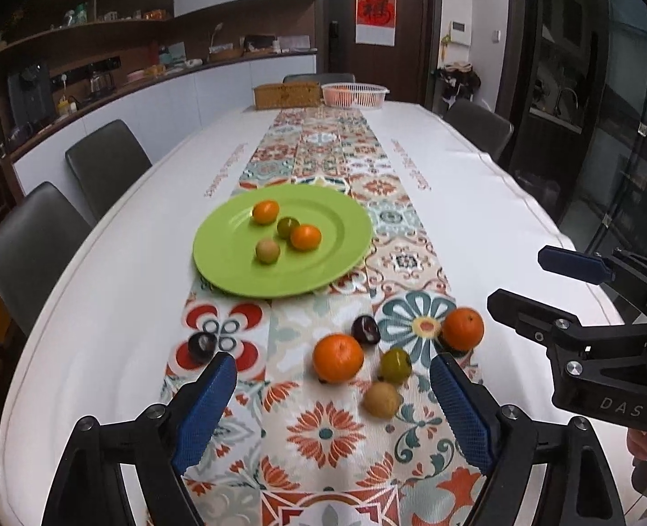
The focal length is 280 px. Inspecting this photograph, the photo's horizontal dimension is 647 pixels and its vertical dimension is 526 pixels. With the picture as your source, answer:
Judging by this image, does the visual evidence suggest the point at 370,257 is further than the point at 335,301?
Yes

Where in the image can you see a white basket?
(355, 94)

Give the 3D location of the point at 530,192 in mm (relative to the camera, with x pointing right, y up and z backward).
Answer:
(1585, 577, -1656)

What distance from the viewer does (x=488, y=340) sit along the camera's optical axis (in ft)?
0.758

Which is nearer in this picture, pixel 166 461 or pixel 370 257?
pixel 166 461

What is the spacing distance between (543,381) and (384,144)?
0.590 m

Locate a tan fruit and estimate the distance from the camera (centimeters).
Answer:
(382, 399), 17.9 centimeters

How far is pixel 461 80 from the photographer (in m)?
1.559

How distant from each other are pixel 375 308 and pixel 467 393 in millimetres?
190

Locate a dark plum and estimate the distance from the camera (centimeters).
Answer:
(366,329), 22.3 centimeters

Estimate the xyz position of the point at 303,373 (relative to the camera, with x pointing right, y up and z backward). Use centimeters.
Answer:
(-1.7, -9.2, -21.8)

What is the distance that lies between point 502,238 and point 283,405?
36.7 cm

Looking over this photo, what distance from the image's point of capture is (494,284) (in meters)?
0.285

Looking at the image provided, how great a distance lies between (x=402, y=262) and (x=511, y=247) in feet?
0.598

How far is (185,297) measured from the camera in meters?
0.280

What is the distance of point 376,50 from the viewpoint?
5.948 ft

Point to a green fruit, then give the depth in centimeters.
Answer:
(395, 365), 19.8 centimeters

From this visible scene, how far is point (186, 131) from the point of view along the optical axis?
1.529 meters

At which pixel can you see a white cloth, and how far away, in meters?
(472,191), 0.451 meters

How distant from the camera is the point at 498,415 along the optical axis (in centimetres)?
6.3

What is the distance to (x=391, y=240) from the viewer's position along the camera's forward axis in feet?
1.119

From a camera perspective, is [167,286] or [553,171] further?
[553,171]

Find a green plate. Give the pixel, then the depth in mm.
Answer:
(337, 263), 288 mm
